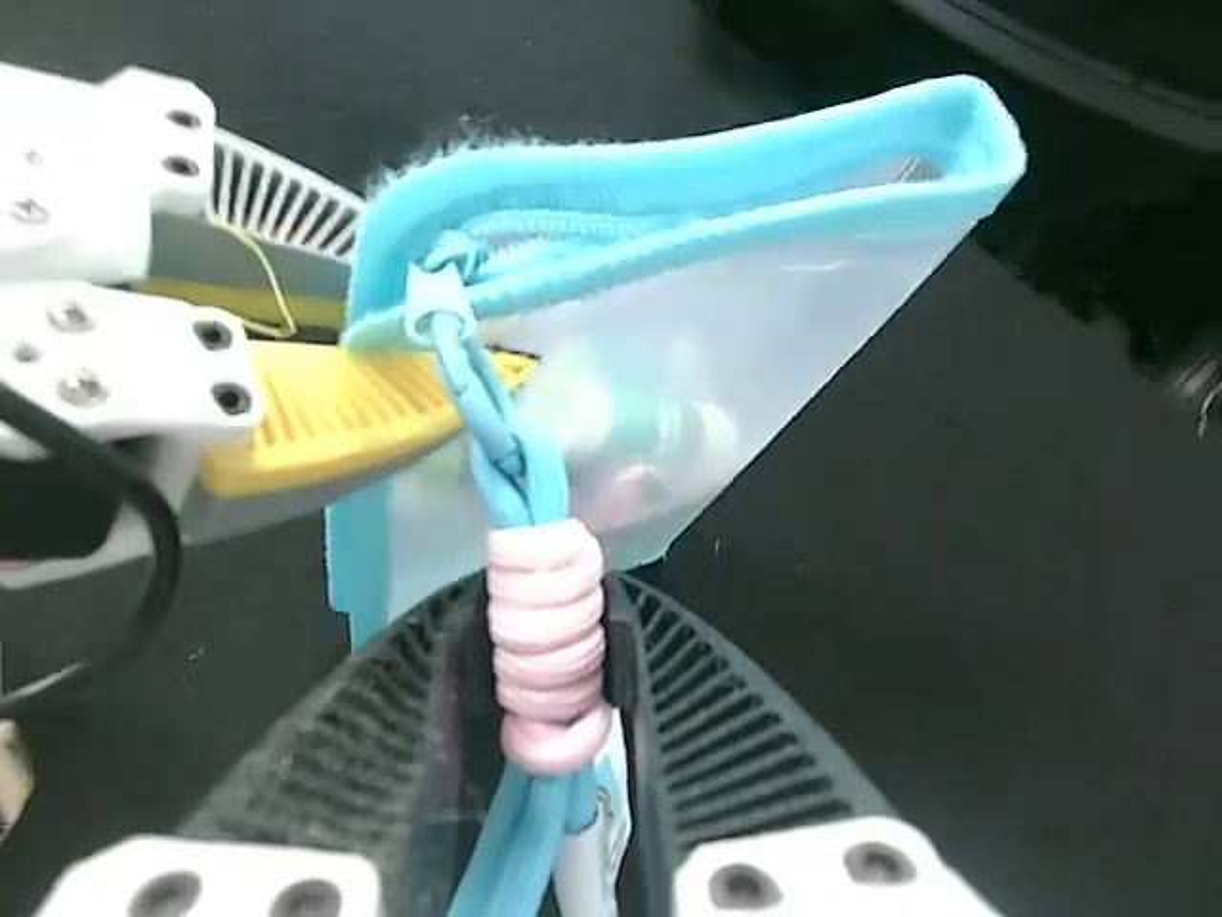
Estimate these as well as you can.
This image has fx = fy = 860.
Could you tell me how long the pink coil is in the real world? close to 3 centimeters
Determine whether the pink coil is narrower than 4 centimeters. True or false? True
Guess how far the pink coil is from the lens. I'd say 12 centimeters.
